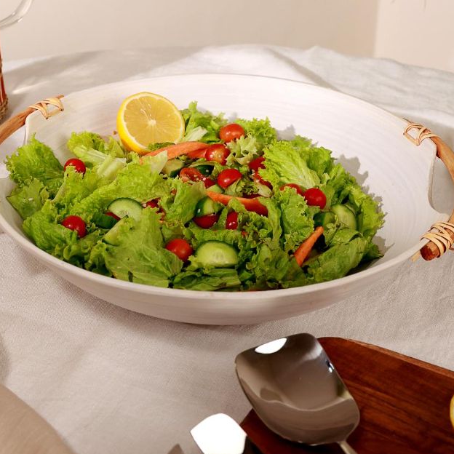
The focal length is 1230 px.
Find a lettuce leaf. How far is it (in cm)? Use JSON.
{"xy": [123, 186], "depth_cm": 100.9}
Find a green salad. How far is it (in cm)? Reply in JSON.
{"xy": [197, 207], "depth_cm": 100.1}
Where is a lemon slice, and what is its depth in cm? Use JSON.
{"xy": [148, 121], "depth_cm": 113.1}
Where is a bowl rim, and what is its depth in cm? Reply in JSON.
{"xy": [209, 294], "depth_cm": 85.2}
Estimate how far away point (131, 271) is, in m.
0.91
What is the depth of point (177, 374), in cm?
90.7
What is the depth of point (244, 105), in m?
1.20
